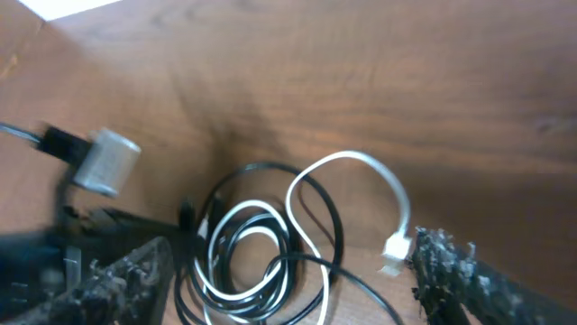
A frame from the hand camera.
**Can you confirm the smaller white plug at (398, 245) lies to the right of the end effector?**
yes

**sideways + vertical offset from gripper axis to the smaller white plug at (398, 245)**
right 8.3cm, down 7.5cm

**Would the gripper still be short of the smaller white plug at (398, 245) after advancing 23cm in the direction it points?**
no

